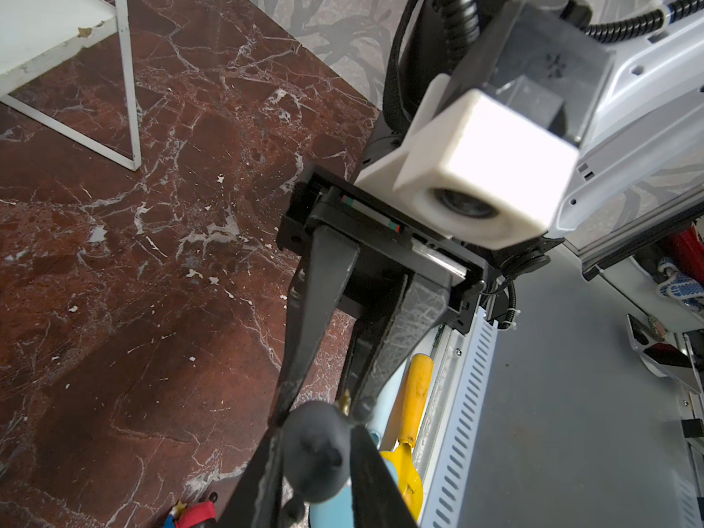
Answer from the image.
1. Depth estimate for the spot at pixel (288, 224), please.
16.6 cm.
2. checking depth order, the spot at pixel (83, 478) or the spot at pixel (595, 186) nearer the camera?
The spot at pixel (83, 478).
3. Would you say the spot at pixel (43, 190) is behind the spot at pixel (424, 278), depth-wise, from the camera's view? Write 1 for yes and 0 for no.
1
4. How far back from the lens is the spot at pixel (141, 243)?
31.8 cm.
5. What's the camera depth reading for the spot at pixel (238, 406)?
29.3 cm.
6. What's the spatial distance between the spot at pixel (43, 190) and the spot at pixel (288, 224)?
32.0 cm.
